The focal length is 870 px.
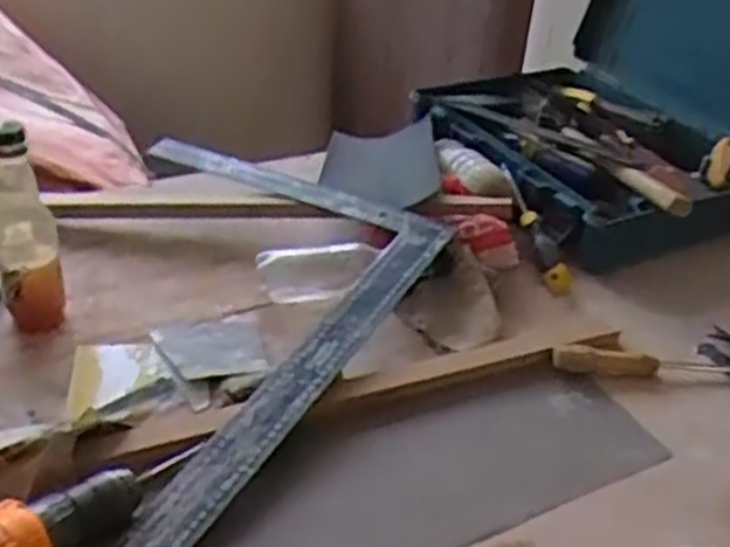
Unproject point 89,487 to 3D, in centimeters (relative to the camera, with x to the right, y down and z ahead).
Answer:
(-19.8, 15.5, 63.7)

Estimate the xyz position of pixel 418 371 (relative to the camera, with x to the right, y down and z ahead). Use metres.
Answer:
(0.049, 0.090, 0.804)

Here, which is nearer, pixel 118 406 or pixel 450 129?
pixel 118 406

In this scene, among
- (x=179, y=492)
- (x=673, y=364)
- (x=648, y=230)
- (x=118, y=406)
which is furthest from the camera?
(x=648, y=230)

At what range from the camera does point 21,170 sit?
78.7 centimetres

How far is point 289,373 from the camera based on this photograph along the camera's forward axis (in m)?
0.764

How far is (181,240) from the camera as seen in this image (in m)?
0.974

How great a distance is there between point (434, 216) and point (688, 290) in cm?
32.6

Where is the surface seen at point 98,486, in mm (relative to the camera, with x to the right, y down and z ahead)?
(-193, 155, 639)

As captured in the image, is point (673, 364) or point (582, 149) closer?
point (673, 364)

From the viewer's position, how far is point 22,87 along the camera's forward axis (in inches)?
65.28

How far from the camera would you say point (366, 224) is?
958 mm

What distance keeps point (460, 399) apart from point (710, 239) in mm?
484

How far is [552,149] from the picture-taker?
1.108 metres

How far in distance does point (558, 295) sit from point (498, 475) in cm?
27.5

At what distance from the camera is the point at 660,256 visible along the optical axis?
41.42 inches

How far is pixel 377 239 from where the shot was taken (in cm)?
95.5

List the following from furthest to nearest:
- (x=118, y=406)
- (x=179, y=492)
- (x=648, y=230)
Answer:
(x=648, y=230), (x=118, y=406), (x=179, y=492)

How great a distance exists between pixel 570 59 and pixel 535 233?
55.5 centimetres

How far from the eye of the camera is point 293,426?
729mm

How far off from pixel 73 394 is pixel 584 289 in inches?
20.95

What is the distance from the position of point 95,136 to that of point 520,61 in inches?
32.34

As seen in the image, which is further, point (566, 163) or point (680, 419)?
point (566, 163)
